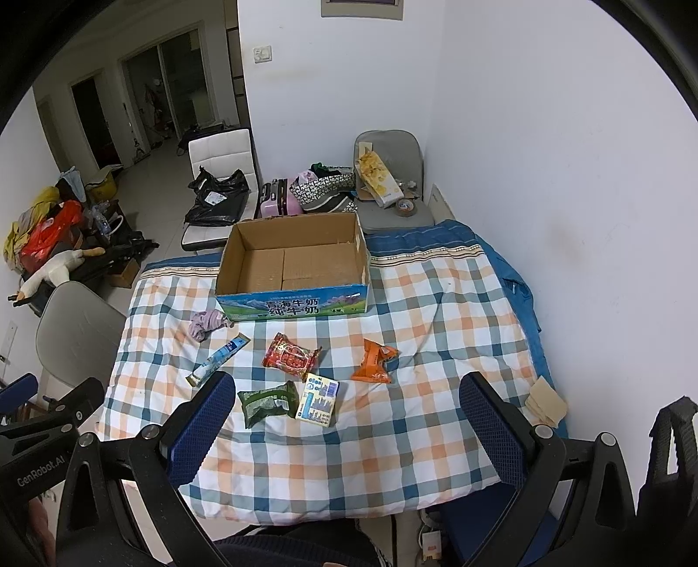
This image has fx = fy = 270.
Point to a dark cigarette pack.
no dark cigarette pack in view
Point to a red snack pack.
x=290, y=356
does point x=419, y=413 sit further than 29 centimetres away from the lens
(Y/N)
Y
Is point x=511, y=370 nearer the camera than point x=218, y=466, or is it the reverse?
point x=218, y=466
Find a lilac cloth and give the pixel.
x=208, y=323
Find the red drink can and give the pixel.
can't see any red drink can
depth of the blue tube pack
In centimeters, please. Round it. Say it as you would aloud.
fifty-five centimetres
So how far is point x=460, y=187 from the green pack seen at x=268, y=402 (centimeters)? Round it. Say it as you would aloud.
one hundred ten centimetres
